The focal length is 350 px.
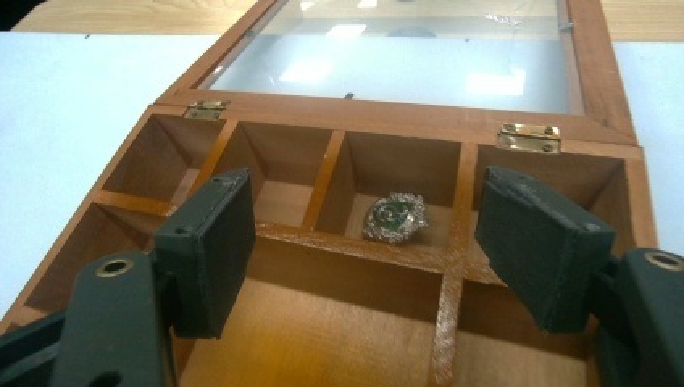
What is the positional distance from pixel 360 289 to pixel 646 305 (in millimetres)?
124

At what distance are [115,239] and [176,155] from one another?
6.6cm

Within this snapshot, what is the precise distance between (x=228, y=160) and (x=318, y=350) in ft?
0.361

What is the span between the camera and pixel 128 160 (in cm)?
20.3

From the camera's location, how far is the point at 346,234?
201mm

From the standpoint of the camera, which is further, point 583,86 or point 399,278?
point 583,86

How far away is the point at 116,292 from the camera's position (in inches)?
2.37

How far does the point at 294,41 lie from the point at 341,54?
0.049 metres

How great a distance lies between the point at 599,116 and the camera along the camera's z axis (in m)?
0.159

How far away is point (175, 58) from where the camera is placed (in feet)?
1.077

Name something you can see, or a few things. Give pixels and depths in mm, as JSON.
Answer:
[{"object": "small silvery-green trinket", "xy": [394, 216], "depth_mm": 188}, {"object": "box", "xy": [323, 318], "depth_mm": 181}]

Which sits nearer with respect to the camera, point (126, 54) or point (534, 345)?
point (534, 345)

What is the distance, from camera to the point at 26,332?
0.061 m

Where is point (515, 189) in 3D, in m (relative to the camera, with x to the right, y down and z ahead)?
(0.043, -0.001, 0.086)

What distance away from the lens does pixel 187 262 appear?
70 mm

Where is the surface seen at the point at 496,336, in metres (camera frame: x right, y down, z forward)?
(0.071, 0.066, 0.161)

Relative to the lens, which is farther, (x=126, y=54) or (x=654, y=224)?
(x=126, y=54)

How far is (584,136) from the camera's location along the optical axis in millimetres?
153
